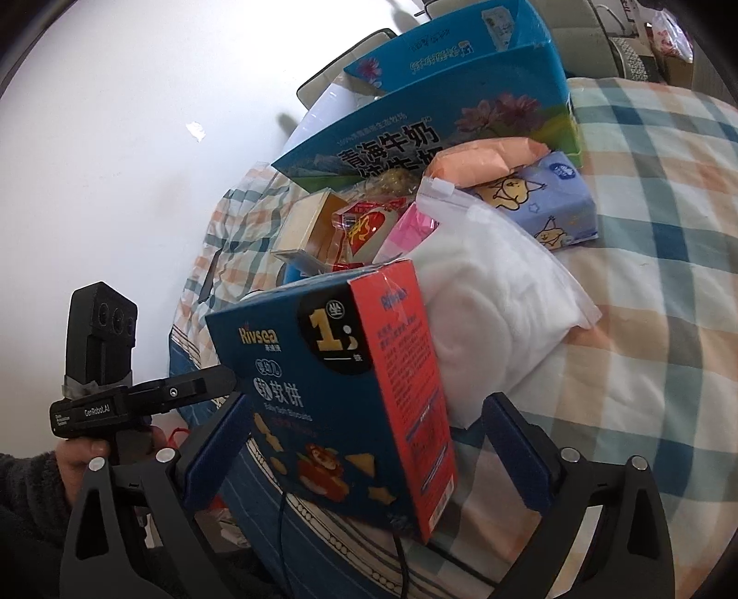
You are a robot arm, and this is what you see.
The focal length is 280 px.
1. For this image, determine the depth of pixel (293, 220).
260 millimeters
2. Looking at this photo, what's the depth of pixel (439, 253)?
140 millimeters
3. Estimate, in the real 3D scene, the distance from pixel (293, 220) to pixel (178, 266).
680 millimeters
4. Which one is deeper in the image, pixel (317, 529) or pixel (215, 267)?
pixel (215, 267)
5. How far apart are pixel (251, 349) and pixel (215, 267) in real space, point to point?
619 millimeters
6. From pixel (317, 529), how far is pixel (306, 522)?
16 millimeters
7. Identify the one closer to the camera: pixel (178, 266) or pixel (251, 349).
pixel (251, 349)
